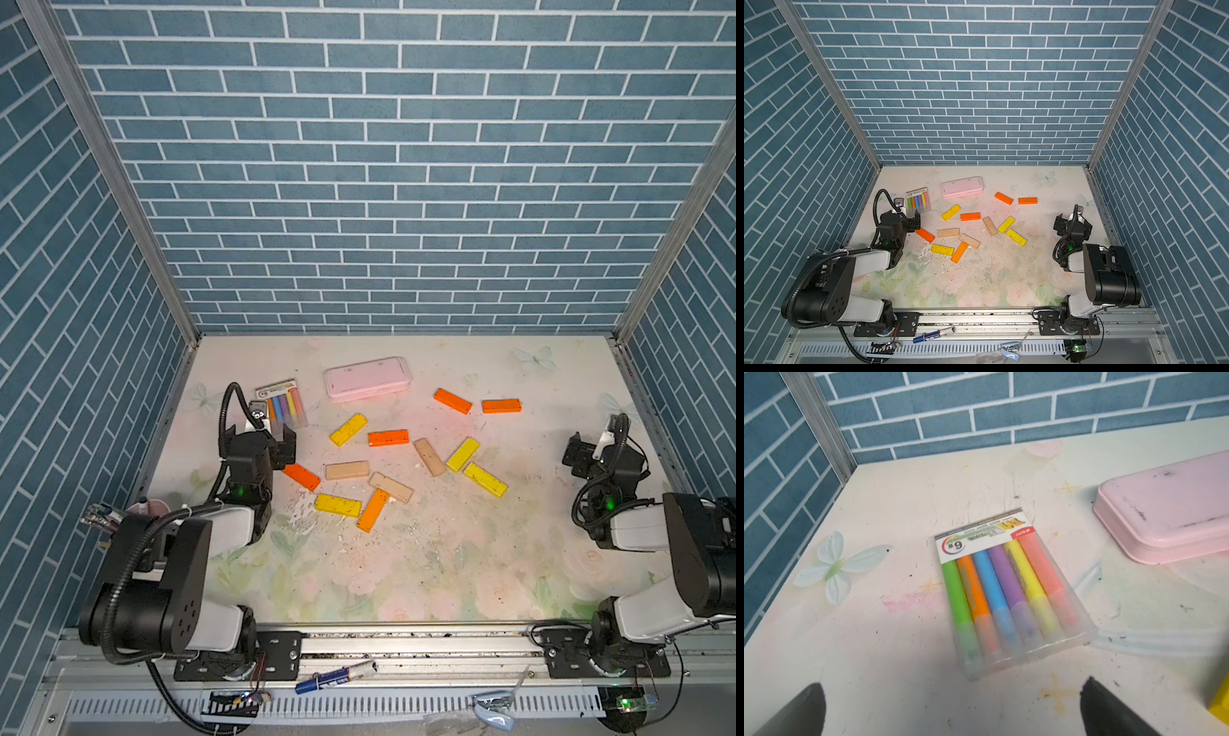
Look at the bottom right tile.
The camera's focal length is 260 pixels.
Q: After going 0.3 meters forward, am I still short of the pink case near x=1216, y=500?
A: nope
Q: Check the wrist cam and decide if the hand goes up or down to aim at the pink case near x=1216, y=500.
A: up
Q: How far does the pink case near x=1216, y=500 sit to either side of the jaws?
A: right by 0.218 meters
